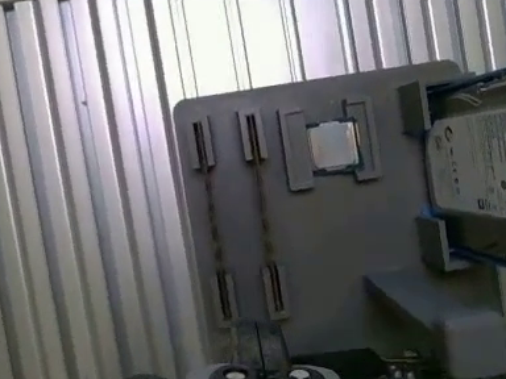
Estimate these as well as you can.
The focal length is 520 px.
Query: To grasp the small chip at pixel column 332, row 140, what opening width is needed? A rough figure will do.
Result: 3 centimeters or so.
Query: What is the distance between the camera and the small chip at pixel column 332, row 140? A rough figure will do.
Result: 36 centimeters, roughly.
